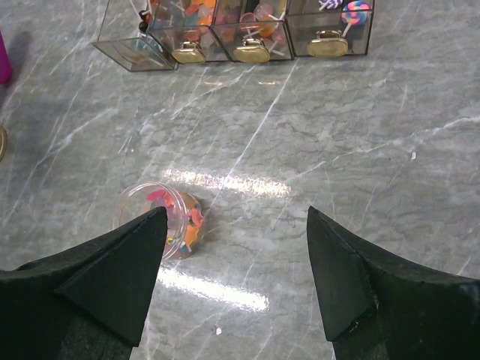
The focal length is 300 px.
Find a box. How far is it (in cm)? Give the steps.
Pixel: (335, 30)
Edge pixels: (289, 28), (370, 28)
Apparent span = 370 - 289 = 81 px
Real span ≈ 7.7 cm
Depth = focal length * real span / apparent span = 300 * 7.7 / 81 = 28.5 cm
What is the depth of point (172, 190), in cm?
32.4
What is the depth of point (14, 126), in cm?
47.6
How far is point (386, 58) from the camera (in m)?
0.307
